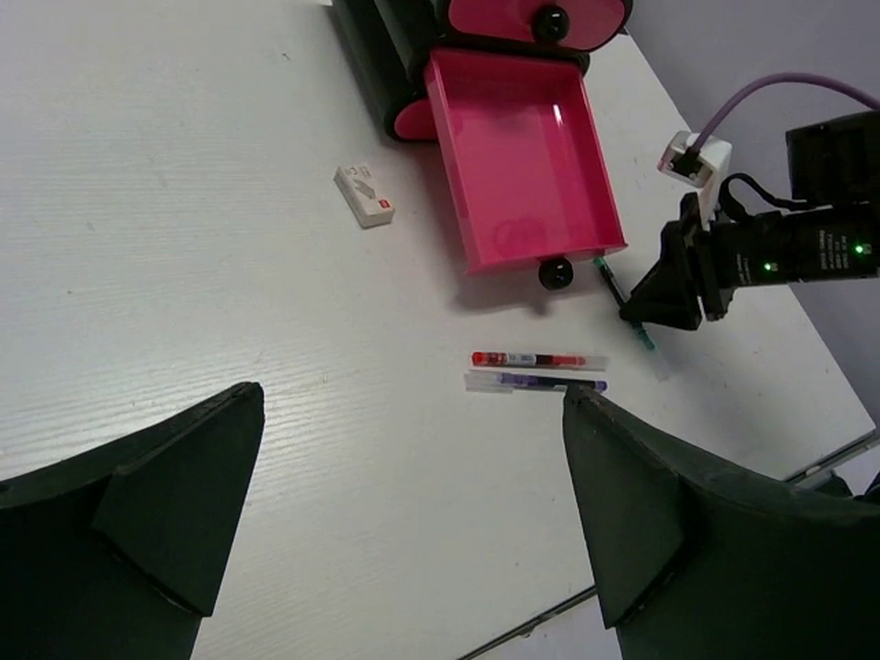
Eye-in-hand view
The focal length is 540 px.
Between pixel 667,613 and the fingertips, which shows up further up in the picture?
In the picture, the fingertips appear further up.
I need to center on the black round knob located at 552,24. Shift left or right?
With respect to the fingers, the black round knob located at 552,24 is located on the right.
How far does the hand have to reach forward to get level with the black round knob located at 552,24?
In the pointing direction, the distance still to close between the jaws and the black round knob located at 552,24 is 37.7 cm.
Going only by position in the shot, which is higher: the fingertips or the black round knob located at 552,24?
The black round knob located at 552,24 is higher in the shot.
